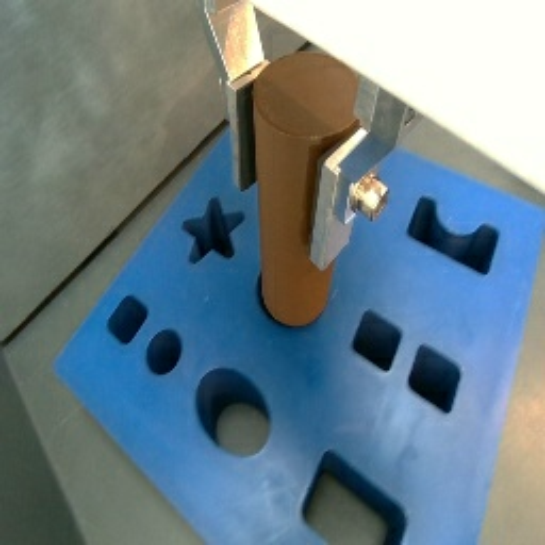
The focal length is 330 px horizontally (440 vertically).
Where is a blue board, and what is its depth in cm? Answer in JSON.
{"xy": [399, 392], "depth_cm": 17.6}
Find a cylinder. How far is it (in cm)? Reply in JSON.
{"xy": [303, 103], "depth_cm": 13.0}
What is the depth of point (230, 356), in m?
0.195
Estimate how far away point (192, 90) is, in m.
0.340
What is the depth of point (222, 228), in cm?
26.4
